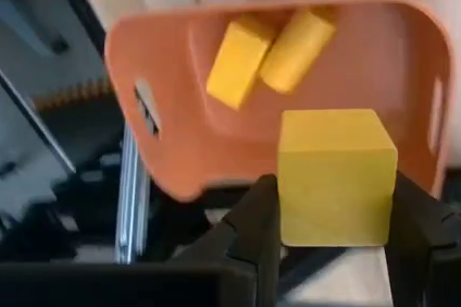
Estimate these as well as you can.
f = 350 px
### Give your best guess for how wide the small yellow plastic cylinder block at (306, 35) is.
Around 29 mm across.

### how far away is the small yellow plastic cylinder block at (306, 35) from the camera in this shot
Estimated at 233 mm.

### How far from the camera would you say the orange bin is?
Around 254 mm.

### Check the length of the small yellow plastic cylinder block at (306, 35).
Around 63 mm, longest side.

